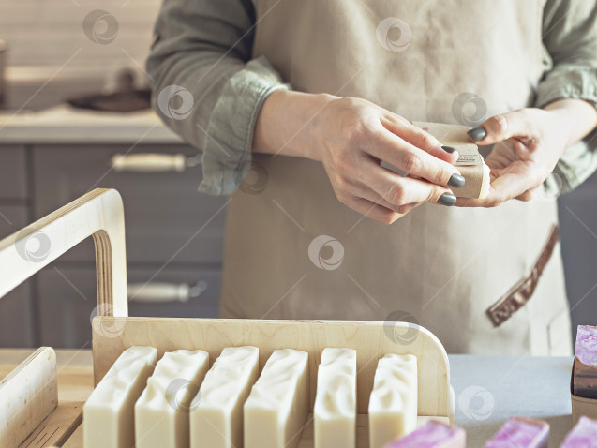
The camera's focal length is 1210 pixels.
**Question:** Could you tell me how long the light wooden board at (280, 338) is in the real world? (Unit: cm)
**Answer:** About 33.5 centimeters.

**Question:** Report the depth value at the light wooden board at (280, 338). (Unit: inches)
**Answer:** 44.5 inches from the camera.

